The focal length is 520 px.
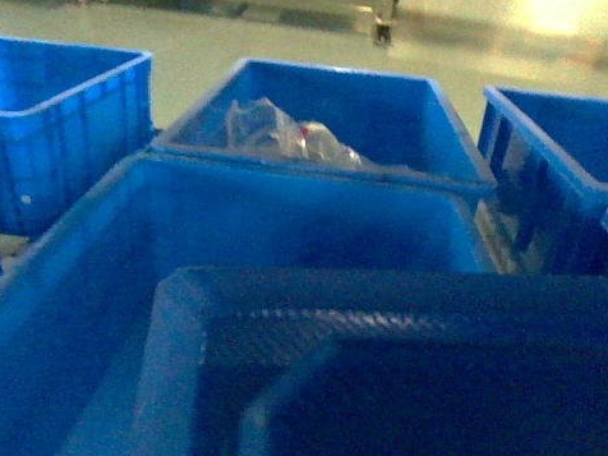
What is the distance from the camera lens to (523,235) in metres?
0.69

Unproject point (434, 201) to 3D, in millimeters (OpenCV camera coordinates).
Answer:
(124, -25, 491)

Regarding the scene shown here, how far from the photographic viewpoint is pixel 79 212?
397 millimetres

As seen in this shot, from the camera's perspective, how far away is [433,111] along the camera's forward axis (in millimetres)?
825

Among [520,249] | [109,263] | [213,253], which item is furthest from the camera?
[520,249]

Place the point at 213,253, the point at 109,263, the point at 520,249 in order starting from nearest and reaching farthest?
1. the point at 109,263
2. the point at 213,253
3. the point at 520,249

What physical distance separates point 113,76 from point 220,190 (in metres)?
0.40

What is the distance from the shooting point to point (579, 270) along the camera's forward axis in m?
0.54

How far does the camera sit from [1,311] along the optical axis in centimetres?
29.9

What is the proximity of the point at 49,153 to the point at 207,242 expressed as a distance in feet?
0.85

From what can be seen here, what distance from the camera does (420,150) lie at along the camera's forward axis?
2.962 feet

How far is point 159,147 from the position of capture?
1.728 ft

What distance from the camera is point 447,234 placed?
0.47 metres

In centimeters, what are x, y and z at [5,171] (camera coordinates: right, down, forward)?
(-34.9, -6.5, 61.2)

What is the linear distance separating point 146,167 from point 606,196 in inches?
17.70

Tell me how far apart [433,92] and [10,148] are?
2.020 feet

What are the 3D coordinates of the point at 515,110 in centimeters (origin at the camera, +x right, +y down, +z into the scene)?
(31.3, -17.4, 76.7)

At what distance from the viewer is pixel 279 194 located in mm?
511

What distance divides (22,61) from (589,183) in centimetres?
95.2

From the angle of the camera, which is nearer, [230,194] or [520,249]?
[230,194]

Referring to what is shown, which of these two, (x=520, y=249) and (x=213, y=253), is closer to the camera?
(x=213, y=253)

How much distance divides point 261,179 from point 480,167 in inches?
9.29
